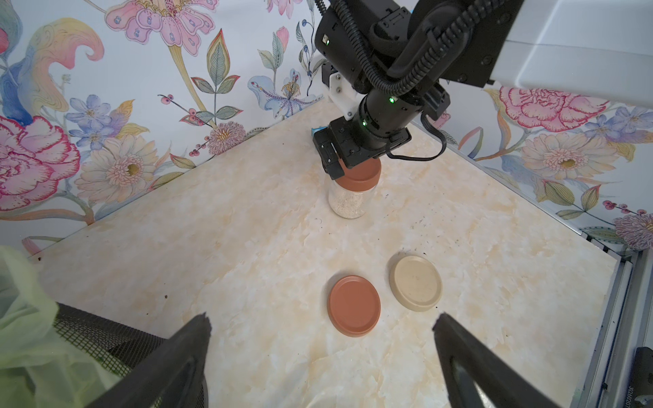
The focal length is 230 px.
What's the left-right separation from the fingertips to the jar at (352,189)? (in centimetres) Right 4.7 cm.
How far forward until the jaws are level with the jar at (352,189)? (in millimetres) Approximately 273 mm.
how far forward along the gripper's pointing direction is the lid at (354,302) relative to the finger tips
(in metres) Approximately 0.187 m.
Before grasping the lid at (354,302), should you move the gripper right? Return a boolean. True
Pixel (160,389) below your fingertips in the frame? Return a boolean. True.
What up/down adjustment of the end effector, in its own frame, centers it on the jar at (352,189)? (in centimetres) Down 6.5 cm.
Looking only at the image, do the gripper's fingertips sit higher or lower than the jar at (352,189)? Lower.
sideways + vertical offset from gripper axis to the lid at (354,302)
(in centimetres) Right 4.9 cm, then down 20.7 cm.
